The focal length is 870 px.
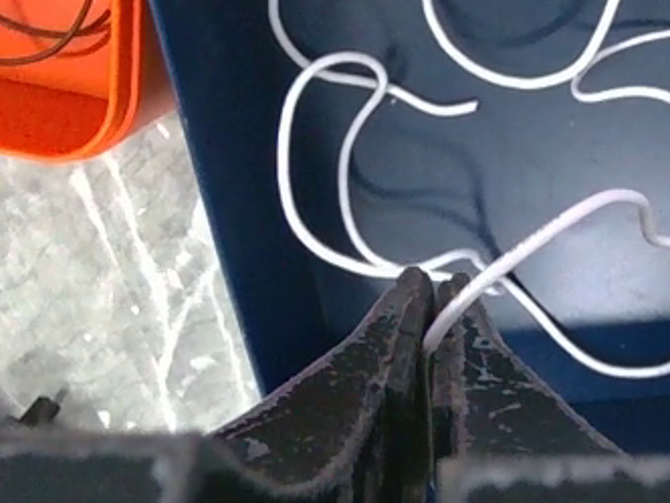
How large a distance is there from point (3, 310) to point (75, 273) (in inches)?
1.34

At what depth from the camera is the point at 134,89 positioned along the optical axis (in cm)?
22.2

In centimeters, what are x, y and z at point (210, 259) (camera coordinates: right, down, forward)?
(-4.0, 0.2, 30.0)

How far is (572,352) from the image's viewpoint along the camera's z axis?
0.891 feet

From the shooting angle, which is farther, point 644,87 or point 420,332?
point 644,87

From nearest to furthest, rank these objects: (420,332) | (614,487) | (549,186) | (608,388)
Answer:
(614,487) → (420,332) → (549,186) → (608,388)

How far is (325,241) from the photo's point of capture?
281mm

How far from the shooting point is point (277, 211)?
25.9 centimetres

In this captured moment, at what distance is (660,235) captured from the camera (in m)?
0.25

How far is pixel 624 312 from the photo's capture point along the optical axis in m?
0.27

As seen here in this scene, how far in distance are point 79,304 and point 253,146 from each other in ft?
0.36

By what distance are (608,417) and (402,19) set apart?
14.0 cm

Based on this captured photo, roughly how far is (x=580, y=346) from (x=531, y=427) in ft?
0.68

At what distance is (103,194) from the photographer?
0.30m

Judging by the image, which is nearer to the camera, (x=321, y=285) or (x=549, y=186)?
(x=549, y=186)

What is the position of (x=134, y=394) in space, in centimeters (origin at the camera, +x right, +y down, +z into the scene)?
(-7.0, 5.0, 33.2)

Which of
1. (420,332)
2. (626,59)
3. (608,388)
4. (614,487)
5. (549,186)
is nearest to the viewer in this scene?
(614,487)

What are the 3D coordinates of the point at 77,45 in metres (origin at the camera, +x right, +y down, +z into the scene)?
(-0.077, -0.063, 0.277)

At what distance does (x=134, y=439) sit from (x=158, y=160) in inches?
10.19

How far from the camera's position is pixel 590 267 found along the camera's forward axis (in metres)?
0.26

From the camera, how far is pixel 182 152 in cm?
28.6

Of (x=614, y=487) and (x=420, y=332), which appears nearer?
(x=614, y=487)

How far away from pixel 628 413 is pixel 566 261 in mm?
54
